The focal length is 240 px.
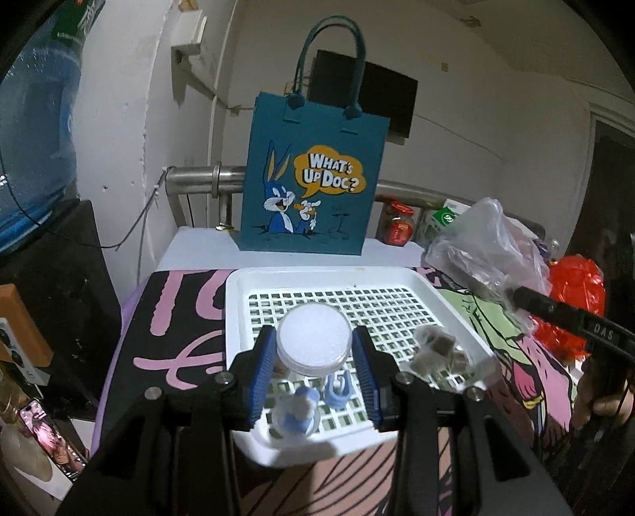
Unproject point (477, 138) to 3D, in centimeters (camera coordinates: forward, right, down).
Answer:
(166.7, 152.3, -121.2)

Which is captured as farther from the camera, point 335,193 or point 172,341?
point 335,193

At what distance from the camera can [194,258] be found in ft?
1.307

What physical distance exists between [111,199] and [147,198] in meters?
0.075

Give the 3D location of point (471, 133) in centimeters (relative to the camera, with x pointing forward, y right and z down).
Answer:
(163.1, 143.2, -122.3)

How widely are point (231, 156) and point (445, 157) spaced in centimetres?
168.9

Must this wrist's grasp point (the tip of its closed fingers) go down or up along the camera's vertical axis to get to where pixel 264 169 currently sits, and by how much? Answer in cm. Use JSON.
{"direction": "up", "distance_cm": 20.9}

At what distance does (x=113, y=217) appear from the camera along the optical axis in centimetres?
31.9

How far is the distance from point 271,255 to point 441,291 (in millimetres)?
339

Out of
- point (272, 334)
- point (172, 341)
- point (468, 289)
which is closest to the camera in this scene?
point (272, 334)

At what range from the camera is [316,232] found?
1.589 feet

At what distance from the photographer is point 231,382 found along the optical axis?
7.5 centimetres

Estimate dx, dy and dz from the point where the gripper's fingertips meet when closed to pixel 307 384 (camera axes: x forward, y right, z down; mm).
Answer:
(88, -7, 78)

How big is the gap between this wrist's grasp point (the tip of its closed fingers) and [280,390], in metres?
0.116

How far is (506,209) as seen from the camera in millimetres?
1936

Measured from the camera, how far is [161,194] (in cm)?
40.1

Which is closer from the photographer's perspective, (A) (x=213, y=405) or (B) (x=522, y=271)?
(A) (x=213, y=405)

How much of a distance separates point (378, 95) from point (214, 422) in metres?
1.768

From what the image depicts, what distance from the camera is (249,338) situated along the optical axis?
0.256 m

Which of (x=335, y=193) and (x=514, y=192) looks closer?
(x=335, y=193)

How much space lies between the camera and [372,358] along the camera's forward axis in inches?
3.61

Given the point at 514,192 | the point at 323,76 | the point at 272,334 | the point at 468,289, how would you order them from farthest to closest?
the point at 514,192 → the point at 323,76 → the point at 468,289 → the point at 272,334

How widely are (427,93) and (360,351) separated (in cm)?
207.6

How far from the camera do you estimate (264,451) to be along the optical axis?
0.135 metres

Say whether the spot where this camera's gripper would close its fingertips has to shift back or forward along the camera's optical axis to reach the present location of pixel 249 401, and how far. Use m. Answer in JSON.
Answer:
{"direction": "back", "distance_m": 0.060}

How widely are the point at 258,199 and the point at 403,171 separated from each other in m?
1.630

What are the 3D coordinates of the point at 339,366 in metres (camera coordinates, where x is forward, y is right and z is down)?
(0.114, 0.013, 0.049)
